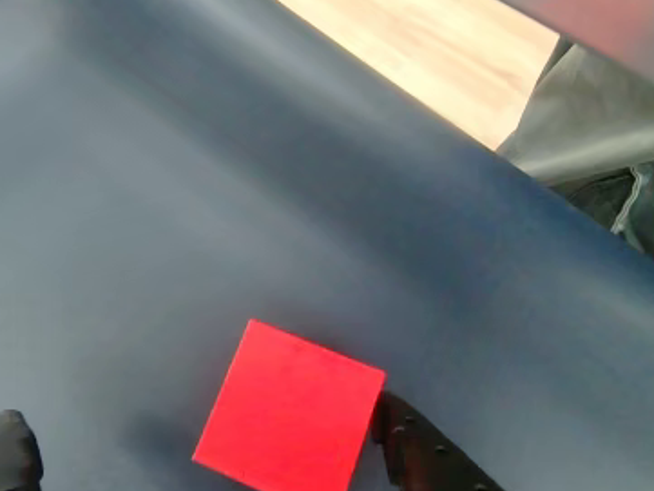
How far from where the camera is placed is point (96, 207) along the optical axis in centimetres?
14.4

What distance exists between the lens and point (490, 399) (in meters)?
0.136

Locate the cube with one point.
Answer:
[288,421]

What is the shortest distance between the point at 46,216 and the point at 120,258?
30 mm

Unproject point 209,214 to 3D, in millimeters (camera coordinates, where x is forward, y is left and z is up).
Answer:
(145, 39, 10)

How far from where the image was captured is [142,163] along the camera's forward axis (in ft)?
0.487

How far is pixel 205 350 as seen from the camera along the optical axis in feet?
0.440

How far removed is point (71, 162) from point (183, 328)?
7.0 centimetres

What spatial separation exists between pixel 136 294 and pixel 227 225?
36 mm

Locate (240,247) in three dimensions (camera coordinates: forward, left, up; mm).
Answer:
(143, 29, -1)

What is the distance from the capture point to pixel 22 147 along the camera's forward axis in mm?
147

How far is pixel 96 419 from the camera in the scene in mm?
127

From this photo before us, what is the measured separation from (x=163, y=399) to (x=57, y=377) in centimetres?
3.4

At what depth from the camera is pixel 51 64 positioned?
0.513 feet

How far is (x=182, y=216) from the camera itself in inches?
5.70
